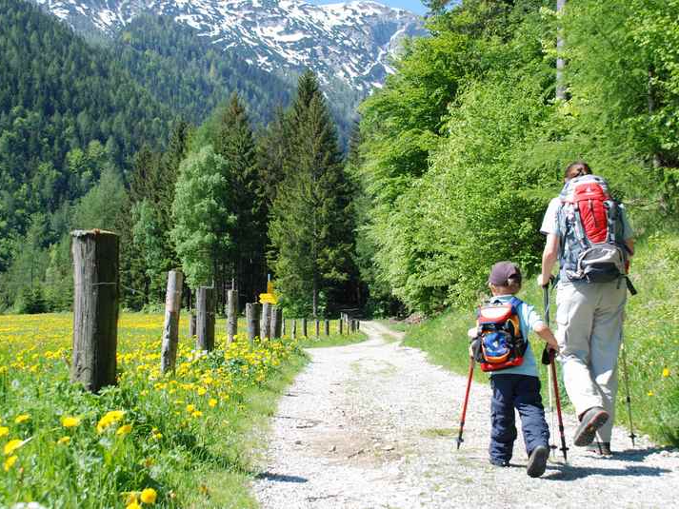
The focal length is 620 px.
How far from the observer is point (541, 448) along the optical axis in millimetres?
4194

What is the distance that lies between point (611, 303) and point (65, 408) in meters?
4.22

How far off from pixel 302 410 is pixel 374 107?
75.7 feet

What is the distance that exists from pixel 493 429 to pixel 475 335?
2.40ft

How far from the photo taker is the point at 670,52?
397 inches

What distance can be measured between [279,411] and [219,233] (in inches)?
1937

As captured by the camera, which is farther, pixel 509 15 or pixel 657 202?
pixel 509 15

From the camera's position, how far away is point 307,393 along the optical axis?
377 inches

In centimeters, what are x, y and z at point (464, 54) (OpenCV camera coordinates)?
(536, -859, 2660)

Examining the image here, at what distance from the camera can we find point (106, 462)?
3427 mm

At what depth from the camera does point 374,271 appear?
56.4m

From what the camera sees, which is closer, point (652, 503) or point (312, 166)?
point (652, 503)

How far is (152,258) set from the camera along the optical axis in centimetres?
6808

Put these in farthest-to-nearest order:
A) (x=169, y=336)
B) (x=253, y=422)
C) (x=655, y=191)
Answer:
(x=655, y=191)
(x=169, y=336)
(x=253, y=422)

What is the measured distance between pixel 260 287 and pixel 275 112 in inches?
791

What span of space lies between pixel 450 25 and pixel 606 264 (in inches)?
995

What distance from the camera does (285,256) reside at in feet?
177

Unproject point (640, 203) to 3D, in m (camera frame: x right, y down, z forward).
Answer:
(6.59, -1.13, 13.54)

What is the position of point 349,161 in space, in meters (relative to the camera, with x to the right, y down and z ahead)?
(0.98, -9.60, 63.78)

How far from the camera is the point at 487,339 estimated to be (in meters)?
4.80

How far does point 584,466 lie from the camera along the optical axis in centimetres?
460

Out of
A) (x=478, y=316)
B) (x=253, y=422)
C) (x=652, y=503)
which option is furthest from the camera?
(x=253, y=422)

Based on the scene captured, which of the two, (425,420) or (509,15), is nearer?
(425,420)
